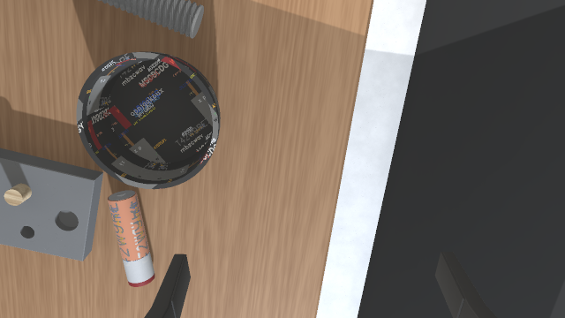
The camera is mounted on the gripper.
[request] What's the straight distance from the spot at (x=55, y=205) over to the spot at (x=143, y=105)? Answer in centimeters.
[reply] 8.8
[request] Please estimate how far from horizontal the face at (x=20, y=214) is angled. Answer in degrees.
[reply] 0
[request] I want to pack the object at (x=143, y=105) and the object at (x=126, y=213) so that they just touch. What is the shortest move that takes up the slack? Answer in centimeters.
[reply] 2.2
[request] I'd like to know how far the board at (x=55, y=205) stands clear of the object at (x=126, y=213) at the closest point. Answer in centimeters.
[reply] 0.8
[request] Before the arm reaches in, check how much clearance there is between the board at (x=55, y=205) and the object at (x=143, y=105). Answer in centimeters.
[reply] 2.4
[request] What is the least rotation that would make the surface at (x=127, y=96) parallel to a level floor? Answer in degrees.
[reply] 0
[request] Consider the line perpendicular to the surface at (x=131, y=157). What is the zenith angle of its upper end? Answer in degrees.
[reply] 81
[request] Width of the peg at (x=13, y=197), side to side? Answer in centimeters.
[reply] 1.1
